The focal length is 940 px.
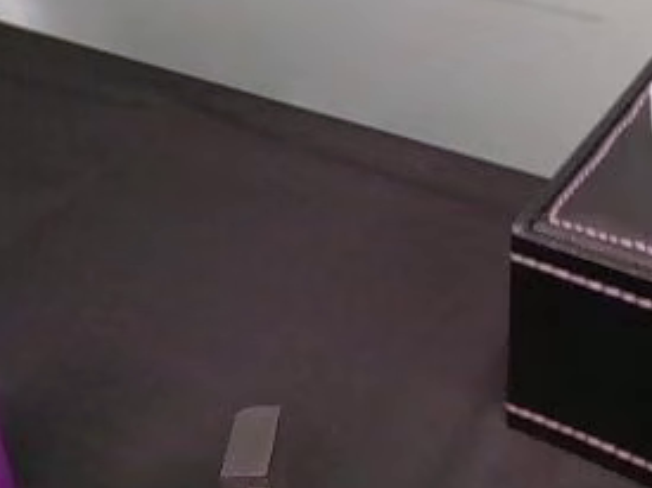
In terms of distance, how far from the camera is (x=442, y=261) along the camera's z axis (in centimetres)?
42.2

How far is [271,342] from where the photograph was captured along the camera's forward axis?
1.300 feet

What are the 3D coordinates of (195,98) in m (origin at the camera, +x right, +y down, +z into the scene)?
(-0.075, -0.086, 0.553)

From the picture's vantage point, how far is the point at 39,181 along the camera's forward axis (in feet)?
1.66

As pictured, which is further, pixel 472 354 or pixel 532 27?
pixel 532 27

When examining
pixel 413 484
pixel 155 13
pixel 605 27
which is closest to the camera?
pixel 413 484

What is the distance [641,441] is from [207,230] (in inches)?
9.12

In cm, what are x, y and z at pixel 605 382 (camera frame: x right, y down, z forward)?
(9.2, 4.5, 30.2)

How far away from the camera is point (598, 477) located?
32.6cm

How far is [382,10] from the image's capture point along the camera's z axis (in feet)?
2.61

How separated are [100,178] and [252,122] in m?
0.09

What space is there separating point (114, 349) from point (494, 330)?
15.8 centimetres

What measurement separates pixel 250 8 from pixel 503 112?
27.6cm

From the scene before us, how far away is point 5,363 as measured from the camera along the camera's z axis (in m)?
0.40

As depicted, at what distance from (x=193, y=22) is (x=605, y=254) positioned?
754 millimetres

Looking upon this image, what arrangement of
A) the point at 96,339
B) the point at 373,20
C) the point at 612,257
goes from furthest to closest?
the point at 373,20, the point at 96,339, the point at 612,257

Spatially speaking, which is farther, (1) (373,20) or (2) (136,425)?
(1) (373,20)

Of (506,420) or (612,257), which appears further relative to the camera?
(506,420)

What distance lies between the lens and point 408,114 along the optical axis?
0.85 meters

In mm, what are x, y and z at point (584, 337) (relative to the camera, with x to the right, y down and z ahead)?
(83, 30, 296)

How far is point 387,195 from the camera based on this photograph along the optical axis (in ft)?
1.52

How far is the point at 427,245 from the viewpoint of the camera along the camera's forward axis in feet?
1.42

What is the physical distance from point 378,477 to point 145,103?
0.982 ft
